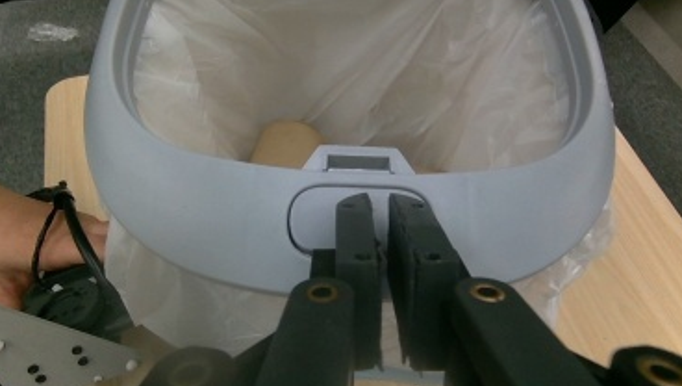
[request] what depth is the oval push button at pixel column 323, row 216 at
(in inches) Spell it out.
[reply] Four inches
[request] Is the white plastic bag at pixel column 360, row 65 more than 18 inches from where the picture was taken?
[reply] No
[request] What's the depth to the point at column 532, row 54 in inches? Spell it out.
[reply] Seven inches
